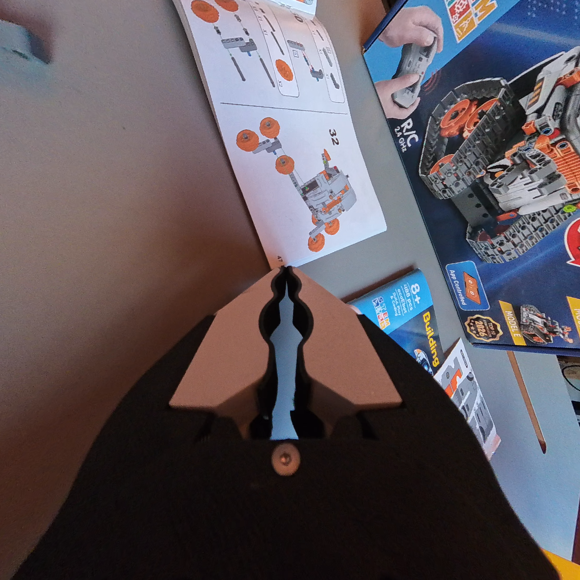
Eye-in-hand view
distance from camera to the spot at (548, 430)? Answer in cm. 36.4
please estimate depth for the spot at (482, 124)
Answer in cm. 18.7
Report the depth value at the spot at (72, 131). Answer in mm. 108
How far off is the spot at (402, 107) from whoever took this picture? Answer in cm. 22.3
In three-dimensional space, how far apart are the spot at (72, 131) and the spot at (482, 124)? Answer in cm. 26.3
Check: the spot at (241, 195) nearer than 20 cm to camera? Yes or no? Yes
